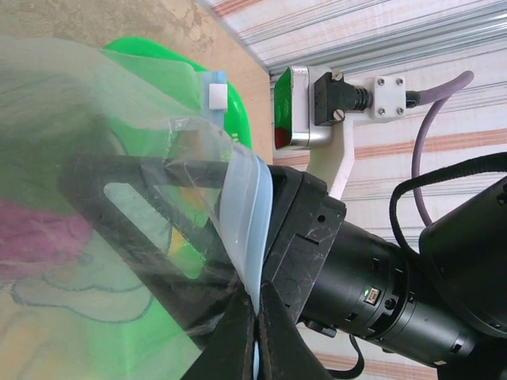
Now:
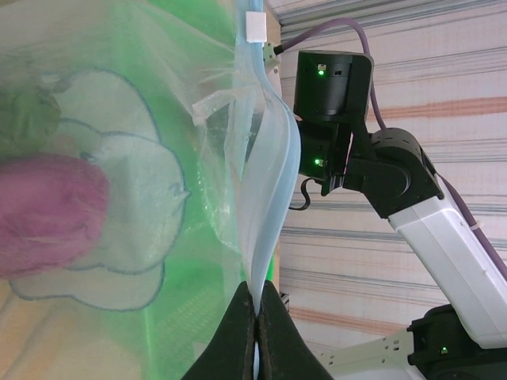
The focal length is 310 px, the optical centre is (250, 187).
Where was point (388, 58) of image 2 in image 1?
hidden
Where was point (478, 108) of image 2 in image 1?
[460, 142]
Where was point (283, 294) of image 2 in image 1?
hidden
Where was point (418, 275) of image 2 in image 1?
hidden
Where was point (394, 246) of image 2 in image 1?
hidden
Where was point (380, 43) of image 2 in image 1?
hidden
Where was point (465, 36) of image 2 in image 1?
[439, 79]
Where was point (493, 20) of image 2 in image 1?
[462, 64]
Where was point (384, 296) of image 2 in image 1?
hidden
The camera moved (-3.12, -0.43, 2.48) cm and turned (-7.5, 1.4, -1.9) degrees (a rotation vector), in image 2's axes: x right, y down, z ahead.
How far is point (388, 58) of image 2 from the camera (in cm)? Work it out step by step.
Match in image 1: hidden, so can't triangulate
Depth by eye: about 73.3 cm
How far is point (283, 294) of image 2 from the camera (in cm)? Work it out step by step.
Match in image 1: hidden, so can't triangulate
Depth by eye: about 84.5 cm
